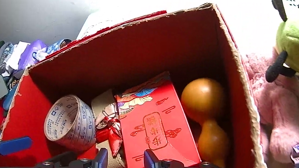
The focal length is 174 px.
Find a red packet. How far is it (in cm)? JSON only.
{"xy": [156, 131], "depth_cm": 19.8}
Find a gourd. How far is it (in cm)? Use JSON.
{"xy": [208, 117], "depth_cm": 18.0}
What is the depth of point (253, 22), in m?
0.242
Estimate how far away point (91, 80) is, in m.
0.274
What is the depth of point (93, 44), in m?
0.203
